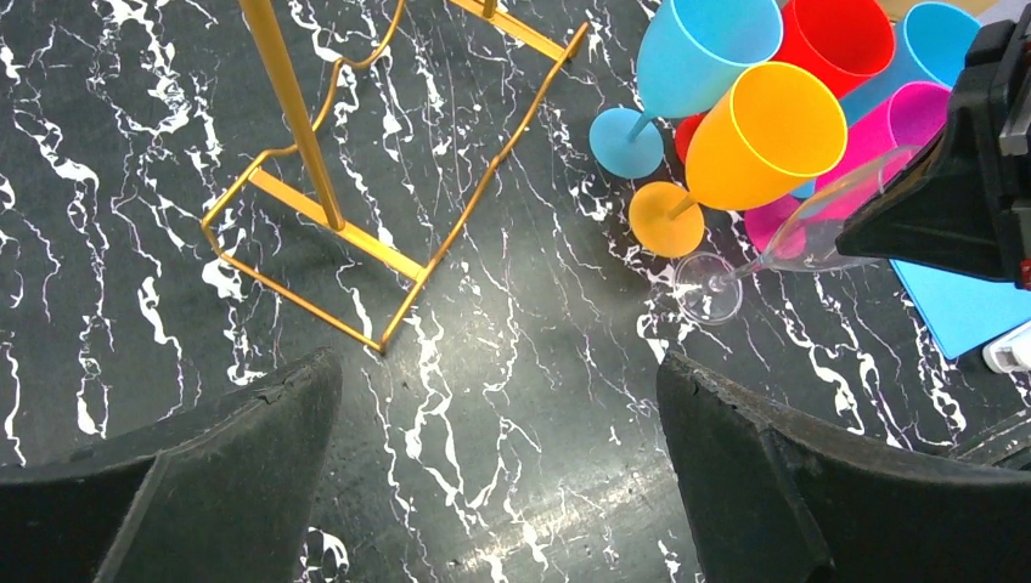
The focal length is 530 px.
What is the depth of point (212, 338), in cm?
38.8
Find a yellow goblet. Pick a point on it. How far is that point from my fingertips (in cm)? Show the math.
Where the fingertips would meet: pixel (497, 359), depth ≈ 14.9 cm
Yellow goblet: pixel (771, 139), depth ≈ 38.4 cm
Forward = object depth - fingertip depth = 38.4 - 14.9 = 23.5 cm
Right of the fingertips ≈ 19.8 cm
Down from the fingertips ≈ -13.4 cm
Total distance = √(forward² + right² + down²) = √(23.5² + 19.8² + (-13.4)²) = 33.5 cm
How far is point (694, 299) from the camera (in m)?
0.472
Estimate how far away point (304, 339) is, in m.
0.400
